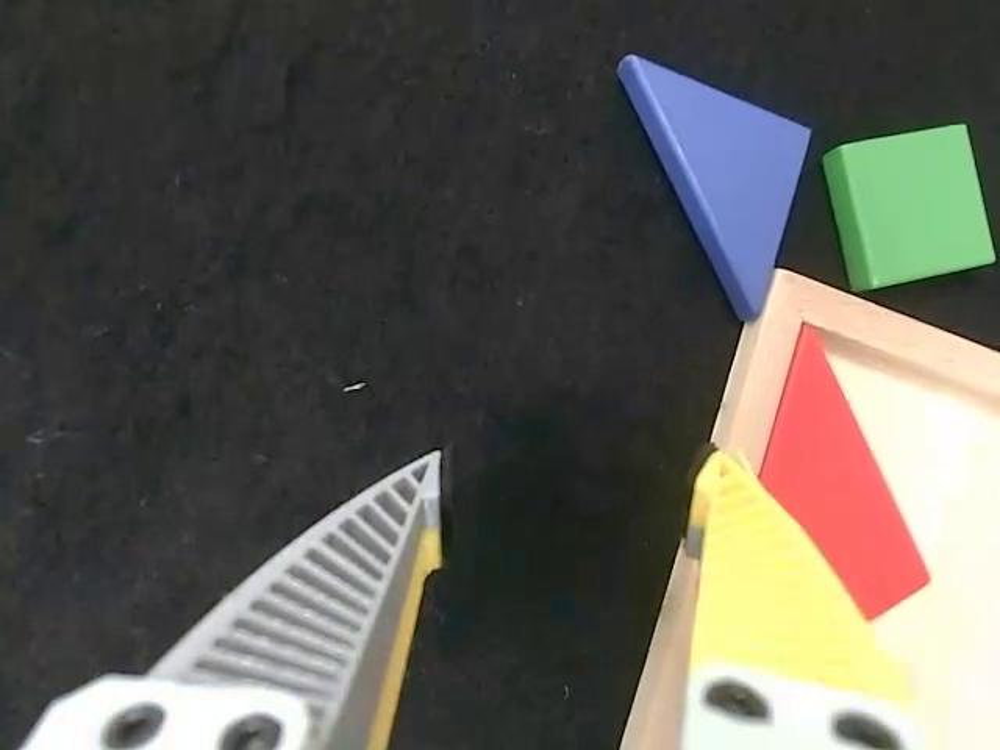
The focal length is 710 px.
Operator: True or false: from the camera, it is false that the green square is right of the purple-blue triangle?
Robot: false
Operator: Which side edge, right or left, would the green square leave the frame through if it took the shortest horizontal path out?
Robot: right
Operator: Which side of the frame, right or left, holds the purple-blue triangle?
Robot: right
